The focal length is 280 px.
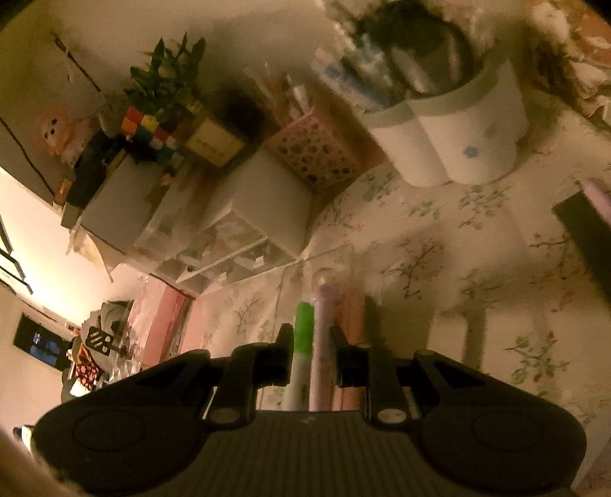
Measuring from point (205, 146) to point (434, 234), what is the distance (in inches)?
9.88

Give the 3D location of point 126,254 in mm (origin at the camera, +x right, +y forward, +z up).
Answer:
(-205, 274, 13)

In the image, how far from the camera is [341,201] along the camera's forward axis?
0.924ft

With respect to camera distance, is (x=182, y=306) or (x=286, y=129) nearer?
(x=286, y=129)

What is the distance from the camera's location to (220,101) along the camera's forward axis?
0.888 ft

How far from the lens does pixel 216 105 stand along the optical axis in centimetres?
26.5

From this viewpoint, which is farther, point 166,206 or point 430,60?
point 166,206

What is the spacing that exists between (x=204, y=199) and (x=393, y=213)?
0.211 meters

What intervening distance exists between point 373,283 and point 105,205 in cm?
29.7

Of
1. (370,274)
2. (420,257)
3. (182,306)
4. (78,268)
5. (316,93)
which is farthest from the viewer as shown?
(78,268)

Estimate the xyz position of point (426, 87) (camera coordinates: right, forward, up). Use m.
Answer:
(0.080, 0.153, 0.120)

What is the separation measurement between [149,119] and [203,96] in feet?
0.244

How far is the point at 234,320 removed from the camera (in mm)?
330

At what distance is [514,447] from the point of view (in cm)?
3.8

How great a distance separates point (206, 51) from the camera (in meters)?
0.247

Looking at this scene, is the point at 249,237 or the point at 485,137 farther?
the point at 249,237

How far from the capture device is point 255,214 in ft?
0.890

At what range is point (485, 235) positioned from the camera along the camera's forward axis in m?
0.178

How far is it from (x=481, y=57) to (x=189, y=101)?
0.915 feet

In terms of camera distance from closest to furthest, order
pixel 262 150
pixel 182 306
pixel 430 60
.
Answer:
pixel 430 60
pixel 262 150
pixel 182 306

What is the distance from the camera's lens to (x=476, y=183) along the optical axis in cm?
19.5

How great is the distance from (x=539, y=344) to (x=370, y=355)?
4.71 inches

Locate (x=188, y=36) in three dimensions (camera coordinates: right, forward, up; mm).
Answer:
(-138, 227, 264)
